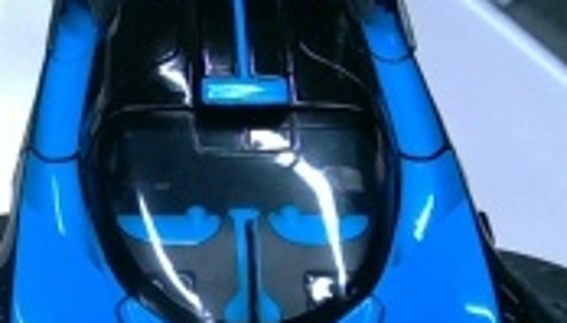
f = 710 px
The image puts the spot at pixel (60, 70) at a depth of 80 mm.
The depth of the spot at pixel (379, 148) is 81 mm.
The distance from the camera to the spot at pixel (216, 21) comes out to 84 mm.
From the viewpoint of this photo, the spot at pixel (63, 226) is 72 mm away.
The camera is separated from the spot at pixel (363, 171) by 80 mm.
